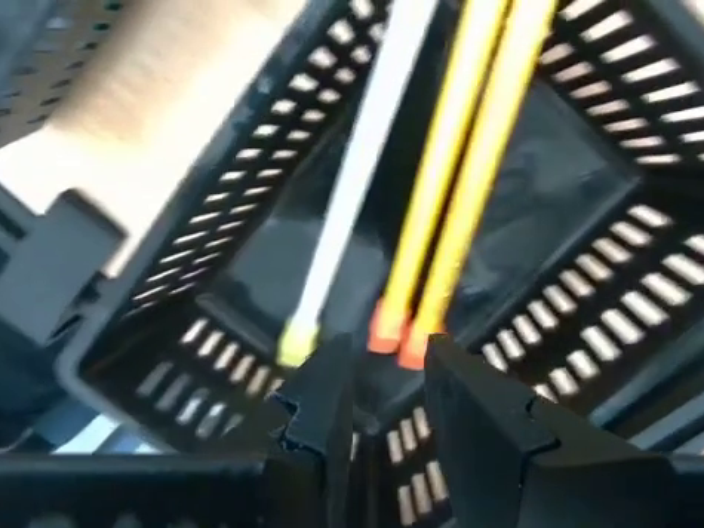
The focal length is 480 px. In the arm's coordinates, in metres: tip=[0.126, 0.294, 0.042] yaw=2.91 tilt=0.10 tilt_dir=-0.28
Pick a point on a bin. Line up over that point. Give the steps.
Bin: pixel (8, 57)
Where the gripper would land: (397, 290)
Error right in the image ≈ -0.086 m
Error up in the image ≈ 0.062 m
Image right, in the arm's axes = (cos(yaw), sin(yaw)) = (cos(2.91), sin(2.91)) = (-0.973, 0.230)
Image up, in the arm's axes = (-sin(yaw), cos(yaw)) = (-0.230, -0.973)
Move = error right * image right + error up * image up = -0.086 * (-0.973, 0.230) + 0.062 * (-0.230, -0.973) = (0.069, -0.080) m
New position = tip + move = (0.126, 0.294) + (0.069, -0.080) = (0.195, 0.214) m
Length of the move = sqrt(0.069^2 + (-0.080)^2) = 0.106 m
Already lined up (within 0.02 m)? 0.106 >= 0.02, so no
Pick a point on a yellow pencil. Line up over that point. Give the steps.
Yellow pencil: pixel (479, 177)
Where the gripper would land: (397, 290)
Error right in the image ≈ 0.018 m
Error up in the image ≈ 0.036 m
Image right, in the arm's axes = (cos(yaw), sin(yaw)) = (cos(2.91), sin(2.91)) = (-0.973, 0.230)
Image up, in the arm's axes = (-sin(yaw), cos(yaw)) = (-0.230, -0.973)
Move = error right * image right + error up * image up = 0.018 * (-0.973, 0.230) + 0.036 * (-0.230, -0.973) = (-0.026, -0.031) m
New position = tip + move = (0.126, 0.294) + (-0.026, -0.031) = (0.100, 0.263) m
Length of the move = sqrt((-0.026)^2 + (-0.031)^2) = 0.040 m
Already lined up (within 0.02 m)? 0.040 >= 0.02, so no
